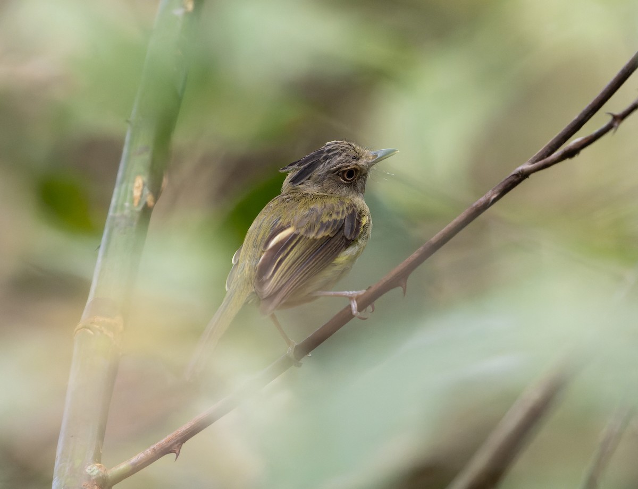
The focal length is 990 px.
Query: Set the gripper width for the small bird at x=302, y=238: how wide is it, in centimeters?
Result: 3.8 cm
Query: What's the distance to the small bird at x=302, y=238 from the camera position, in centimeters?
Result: 29.2 cm
